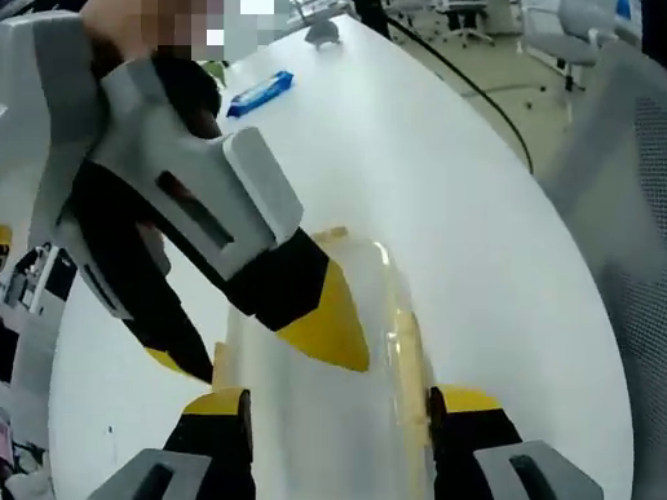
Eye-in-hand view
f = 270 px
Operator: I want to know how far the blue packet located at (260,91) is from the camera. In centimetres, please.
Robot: Roughly 56.1 cm from the viewpoint.
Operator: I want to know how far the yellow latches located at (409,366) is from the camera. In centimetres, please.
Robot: Roughly 11.0 cm from the viewpoint.
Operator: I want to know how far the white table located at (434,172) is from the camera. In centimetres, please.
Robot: Roughly 25.7 cm from the viewpoint.
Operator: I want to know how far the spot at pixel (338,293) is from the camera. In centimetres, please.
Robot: Roughly 8.4 cm from the viewpoint.
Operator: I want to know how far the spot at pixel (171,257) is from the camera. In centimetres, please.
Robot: Roughly 36.1 cm from the viewpoint.
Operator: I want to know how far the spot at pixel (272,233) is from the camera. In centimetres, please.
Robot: Roughly 7.0 cm from the viewpoint.
